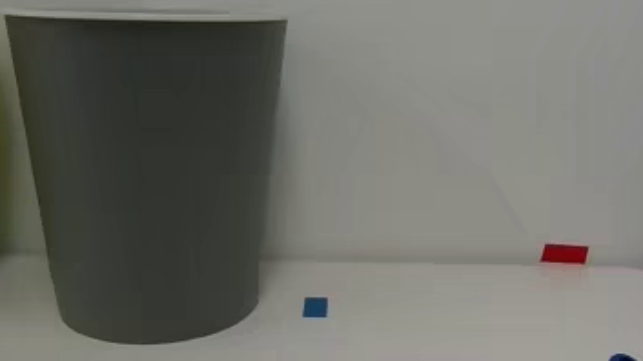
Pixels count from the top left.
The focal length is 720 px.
### width of the gray bin, in millimetres? Leave out the unit.
166

